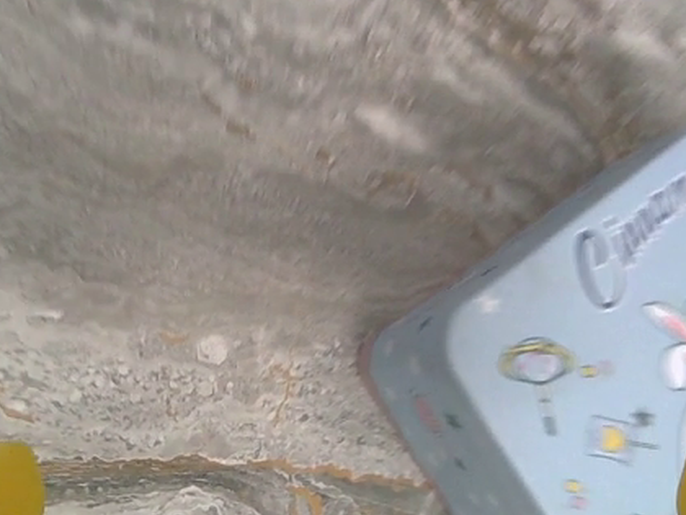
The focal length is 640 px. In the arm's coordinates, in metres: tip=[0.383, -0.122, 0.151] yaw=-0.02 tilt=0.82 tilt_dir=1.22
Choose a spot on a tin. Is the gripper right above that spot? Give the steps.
Tin: pixel (637, 385)
Spot straight below the gripper: (227, 462)
Error right in the picture ≈ 0.104 m
Error up in the picture ≈ 0.022 m
Picture right, in the arm's axes = (cos(yaw), sin(yaw)) = (cos(-0.02), sin(-0.02)) = (1.000, -0.020)
Picture up, in the arm's axes = (-sin(yaw), cos(yaw)) = (0.020, 1.000)
Move = error right * picture right + error up * picture up = 0.104 * (1.000, -0.020) + 0.022 * (0.020, 1.000) = (0.104, 0.020) m
Goal = tip + move = (0.383, -0.122) + (0.104, 0.020) = (0.487, -0.102) m
Length of the move = sqrt(0.104^2 + 0.020^2) = 0.106 m
Lined up (within 0.02 m)? 0.106 >= 0.02, so no
